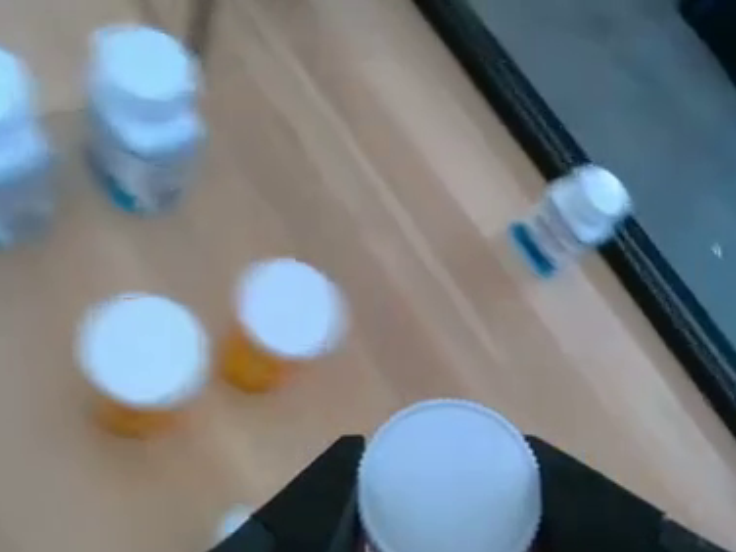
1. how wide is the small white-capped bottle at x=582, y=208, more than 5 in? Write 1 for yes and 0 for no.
0
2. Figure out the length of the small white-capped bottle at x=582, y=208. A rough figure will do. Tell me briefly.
Judging from the image, the small white-capped bottle at x=582, y=208 is about 3 in long.
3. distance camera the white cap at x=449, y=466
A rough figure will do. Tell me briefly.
In camera coordinates, the white cap at x=449, y=466 has a depth of 4 in.
